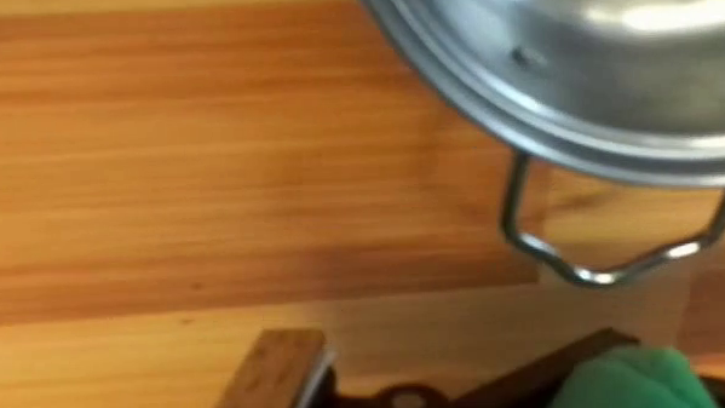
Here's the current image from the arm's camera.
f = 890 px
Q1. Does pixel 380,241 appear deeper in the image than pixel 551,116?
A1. yes

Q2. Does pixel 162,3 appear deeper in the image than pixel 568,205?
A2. no

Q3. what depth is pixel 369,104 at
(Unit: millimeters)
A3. about 146 mm

